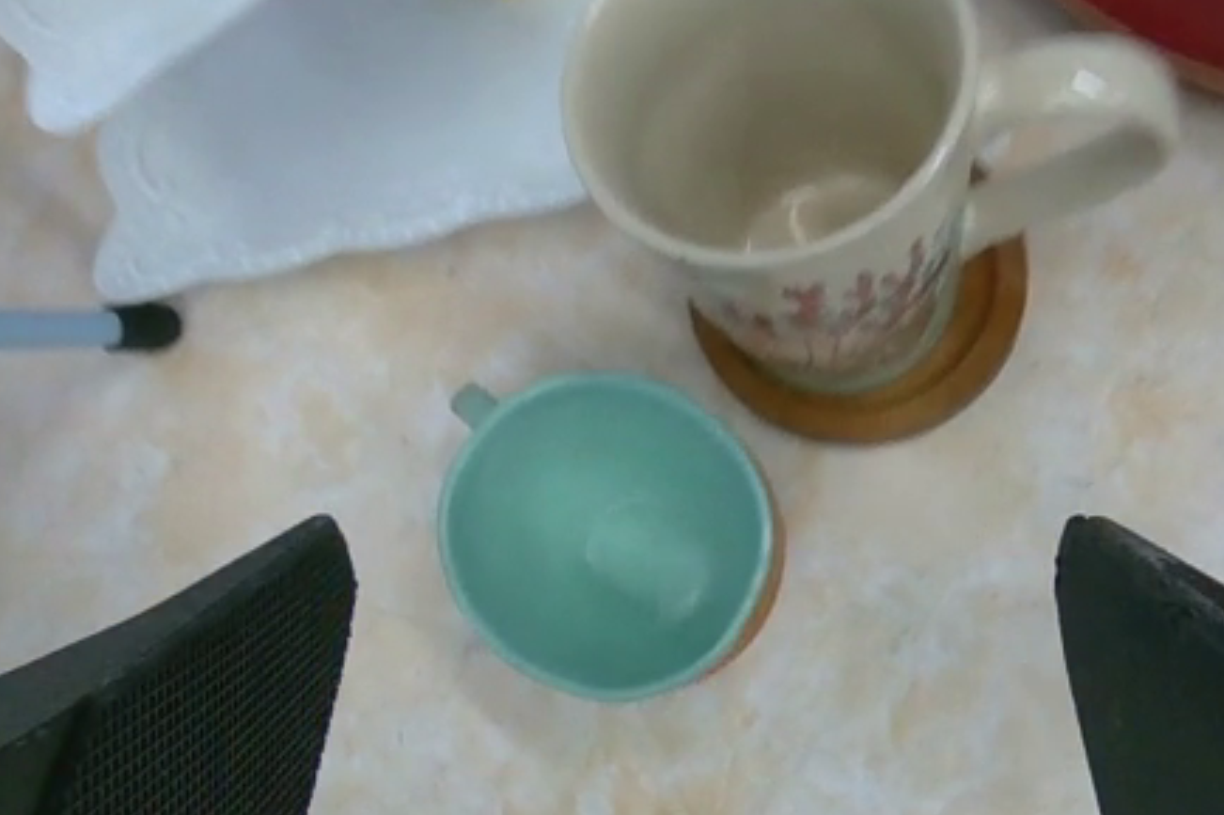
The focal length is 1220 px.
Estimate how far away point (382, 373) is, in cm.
43.5
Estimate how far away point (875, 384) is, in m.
0.380
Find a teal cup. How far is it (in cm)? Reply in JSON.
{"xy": [610, 540], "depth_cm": 38.1}
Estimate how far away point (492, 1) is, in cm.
46.5
